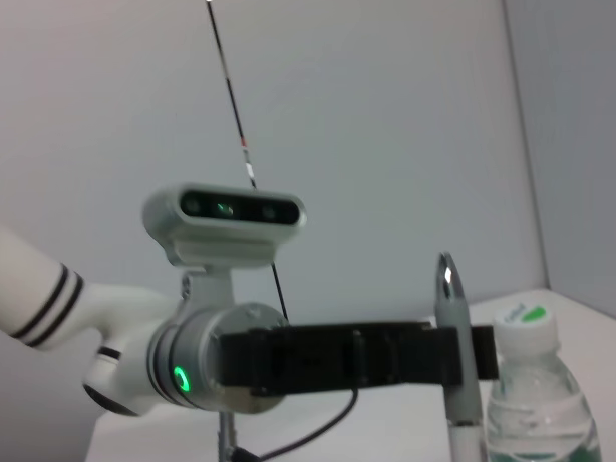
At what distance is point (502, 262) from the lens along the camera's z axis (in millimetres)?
804

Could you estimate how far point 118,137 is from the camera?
0.724m

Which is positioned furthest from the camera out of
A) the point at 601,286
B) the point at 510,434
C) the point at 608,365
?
the point at 601,286

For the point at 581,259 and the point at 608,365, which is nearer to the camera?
the point at 608,365

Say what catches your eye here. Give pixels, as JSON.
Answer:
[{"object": "pen", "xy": [468, 396]}]

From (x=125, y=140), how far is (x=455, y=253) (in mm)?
438

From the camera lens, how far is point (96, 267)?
741 millimetres

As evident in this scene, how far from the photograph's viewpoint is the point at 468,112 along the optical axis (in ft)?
2.494

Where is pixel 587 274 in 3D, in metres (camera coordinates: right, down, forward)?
(0.327, 0.051, 0.716)

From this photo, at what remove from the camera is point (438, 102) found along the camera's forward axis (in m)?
0.756

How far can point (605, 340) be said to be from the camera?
0.642m

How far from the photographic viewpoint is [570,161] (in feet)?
2.260

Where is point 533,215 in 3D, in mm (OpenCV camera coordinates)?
(292, -20, 792)

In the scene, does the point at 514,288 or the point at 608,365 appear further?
the point at 514,288

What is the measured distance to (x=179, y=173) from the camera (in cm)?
74.0

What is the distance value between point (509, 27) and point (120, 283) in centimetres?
56.6

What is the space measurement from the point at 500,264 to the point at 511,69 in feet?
0.816

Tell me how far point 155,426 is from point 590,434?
48.1 centimetres
